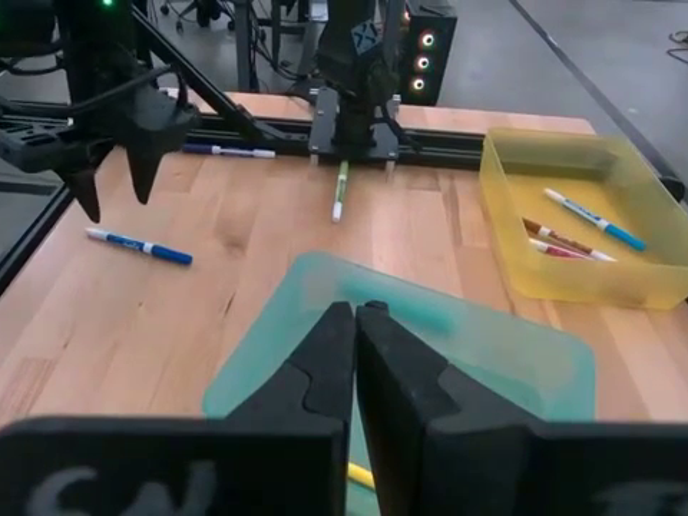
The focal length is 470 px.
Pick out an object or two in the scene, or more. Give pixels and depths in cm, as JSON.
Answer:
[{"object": "marker", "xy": [139, 245], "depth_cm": 49.9}]

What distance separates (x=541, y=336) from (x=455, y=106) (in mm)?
2630

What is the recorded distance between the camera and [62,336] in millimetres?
414

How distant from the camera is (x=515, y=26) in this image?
12.966ft

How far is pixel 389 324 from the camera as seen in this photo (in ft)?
0.32

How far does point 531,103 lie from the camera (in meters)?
2.91

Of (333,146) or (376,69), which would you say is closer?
(376,69)

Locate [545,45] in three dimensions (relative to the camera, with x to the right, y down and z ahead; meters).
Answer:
(1.551, -1.649, 3.698)

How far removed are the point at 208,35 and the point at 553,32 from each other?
9.172 ft

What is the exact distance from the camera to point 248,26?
71.34 inches

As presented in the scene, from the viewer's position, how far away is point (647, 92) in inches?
124.64

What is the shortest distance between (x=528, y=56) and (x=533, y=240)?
3442 millimetres

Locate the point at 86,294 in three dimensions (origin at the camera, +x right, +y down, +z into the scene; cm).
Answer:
(-26.3, 3.7, 45.4)

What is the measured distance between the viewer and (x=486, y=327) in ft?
1.39

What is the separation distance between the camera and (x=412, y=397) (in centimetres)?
6.7

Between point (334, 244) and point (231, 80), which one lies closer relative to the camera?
point (334, 244)

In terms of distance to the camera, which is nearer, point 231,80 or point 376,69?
point 376,69

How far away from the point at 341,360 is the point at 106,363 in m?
0.39
